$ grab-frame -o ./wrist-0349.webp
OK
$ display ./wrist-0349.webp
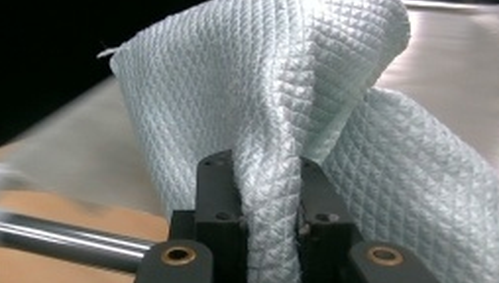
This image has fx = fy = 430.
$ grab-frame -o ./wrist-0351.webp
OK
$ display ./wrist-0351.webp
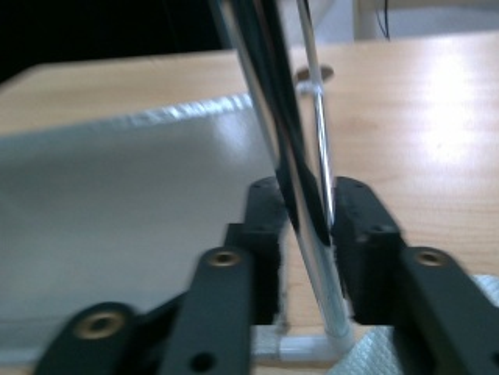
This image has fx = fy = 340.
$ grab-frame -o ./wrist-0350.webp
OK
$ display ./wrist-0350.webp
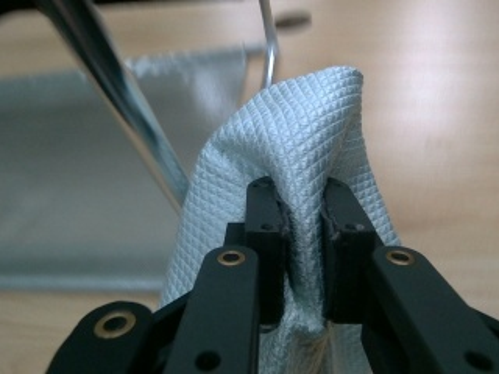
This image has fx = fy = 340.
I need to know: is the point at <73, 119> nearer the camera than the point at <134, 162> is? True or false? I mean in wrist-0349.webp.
false

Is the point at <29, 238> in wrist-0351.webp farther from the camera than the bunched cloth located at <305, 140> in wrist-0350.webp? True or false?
true

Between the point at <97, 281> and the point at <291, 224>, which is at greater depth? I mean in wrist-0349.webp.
the point at <97, 281>

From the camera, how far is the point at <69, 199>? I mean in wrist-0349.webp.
around 17.6 inches

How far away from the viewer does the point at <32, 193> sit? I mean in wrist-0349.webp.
around 17.8 inches

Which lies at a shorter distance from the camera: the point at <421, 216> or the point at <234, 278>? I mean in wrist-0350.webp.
the point at <234, 278>

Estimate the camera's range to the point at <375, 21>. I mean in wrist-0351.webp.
around 56.7 inches

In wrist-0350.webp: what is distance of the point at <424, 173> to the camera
around 8.2 inches

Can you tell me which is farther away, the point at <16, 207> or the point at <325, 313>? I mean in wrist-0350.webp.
the point at <16, 207>

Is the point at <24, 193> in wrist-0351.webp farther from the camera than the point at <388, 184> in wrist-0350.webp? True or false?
true

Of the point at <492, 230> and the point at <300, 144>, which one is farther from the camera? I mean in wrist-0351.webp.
the point at <492, 230>

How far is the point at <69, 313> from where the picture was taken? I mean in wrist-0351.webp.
around 8.9 inches

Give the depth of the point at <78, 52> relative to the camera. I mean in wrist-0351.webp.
around 52.2 inches

